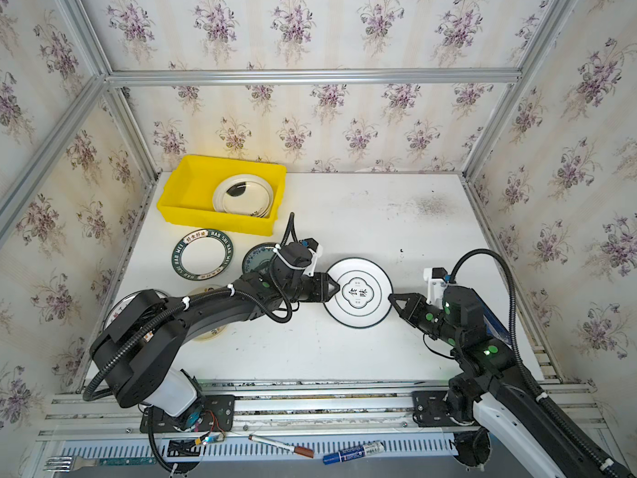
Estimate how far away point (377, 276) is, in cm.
85.5
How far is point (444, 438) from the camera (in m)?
0.719
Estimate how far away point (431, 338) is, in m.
0.706
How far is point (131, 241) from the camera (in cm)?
109.8
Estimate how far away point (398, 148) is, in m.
1.226
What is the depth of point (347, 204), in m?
1.150
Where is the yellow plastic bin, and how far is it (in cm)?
(232, 195), 111.4 cm
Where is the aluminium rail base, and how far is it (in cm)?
(316, 418), 74.1 cm
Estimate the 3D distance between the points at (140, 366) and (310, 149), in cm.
92.1
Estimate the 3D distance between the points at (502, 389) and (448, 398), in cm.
16.9
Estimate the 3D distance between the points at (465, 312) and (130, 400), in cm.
55.2
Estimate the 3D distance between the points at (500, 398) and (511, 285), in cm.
18.8
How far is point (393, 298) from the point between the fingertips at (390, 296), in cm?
1.4
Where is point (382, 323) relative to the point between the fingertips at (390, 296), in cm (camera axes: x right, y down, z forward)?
-2.8, 5.3, -3.8
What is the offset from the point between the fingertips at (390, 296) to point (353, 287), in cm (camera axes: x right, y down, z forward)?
-8.7, -1.5, 2.5
